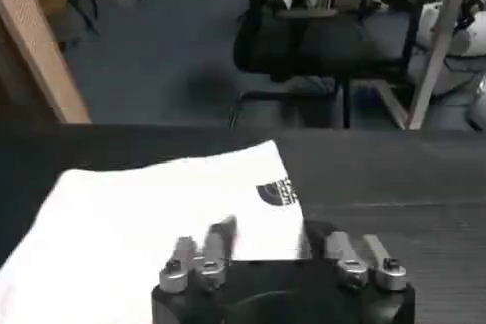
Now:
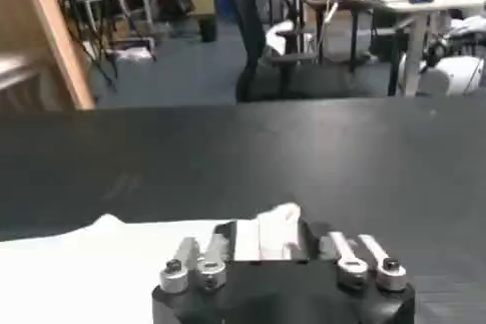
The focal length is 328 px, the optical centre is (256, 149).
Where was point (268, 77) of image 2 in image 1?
[274, 31]
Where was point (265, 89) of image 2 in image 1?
[269, 49]
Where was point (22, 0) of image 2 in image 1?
out of view
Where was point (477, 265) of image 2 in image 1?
out of view
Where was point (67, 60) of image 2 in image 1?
[16, 10]
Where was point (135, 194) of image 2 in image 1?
out of view
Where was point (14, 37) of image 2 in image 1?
out of view
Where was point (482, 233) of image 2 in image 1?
out of view
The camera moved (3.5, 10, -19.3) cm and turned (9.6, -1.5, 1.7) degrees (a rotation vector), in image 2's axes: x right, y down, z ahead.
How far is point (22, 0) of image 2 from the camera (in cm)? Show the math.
Same point in image 1: out of view, so can't triangulate
Depth by eye ~ 114.8 cm
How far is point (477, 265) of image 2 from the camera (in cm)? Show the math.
Same point in image 1: out of view, so can't triangulate
Depth by eye ~ 21.5 cm
